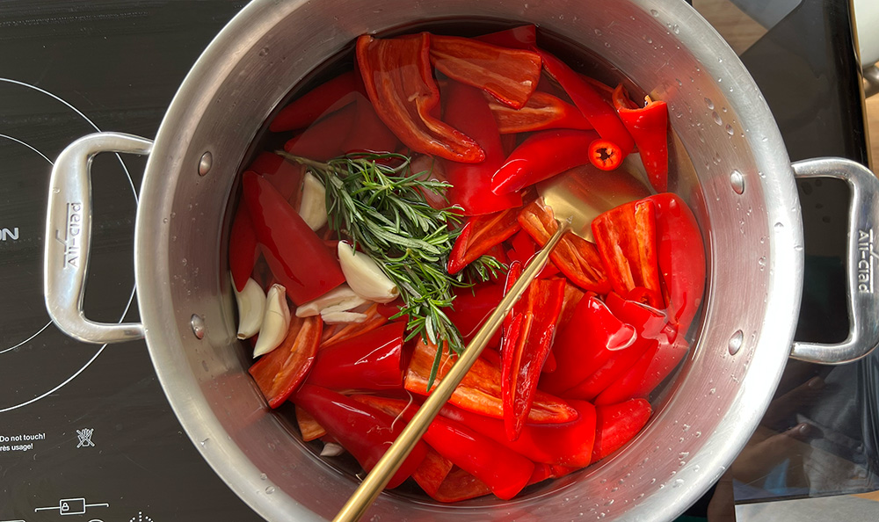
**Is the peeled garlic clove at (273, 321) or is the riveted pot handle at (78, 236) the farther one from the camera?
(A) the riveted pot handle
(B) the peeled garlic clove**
B

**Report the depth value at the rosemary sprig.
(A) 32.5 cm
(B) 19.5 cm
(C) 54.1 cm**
A

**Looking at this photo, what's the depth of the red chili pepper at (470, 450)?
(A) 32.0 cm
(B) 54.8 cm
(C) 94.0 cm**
A

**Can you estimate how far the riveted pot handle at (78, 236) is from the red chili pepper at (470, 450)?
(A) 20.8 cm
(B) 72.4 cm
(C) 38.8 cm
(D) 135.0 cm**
A

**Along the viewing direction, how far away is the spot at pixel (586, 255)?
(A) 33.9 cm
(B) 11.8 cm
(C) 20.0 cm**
A

